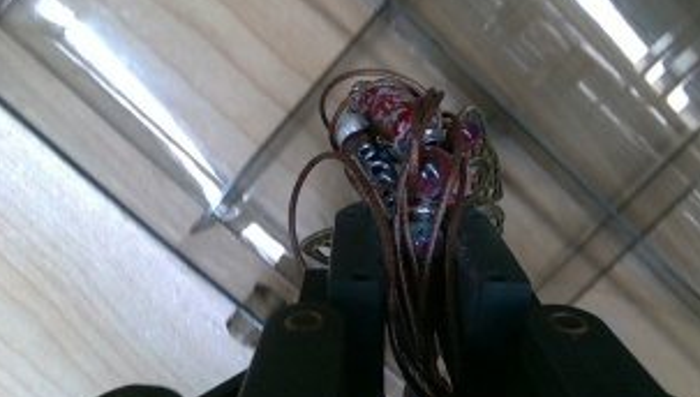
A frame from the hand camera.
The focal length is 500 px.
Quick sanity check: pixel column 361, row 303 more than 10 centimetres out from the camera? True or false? False.
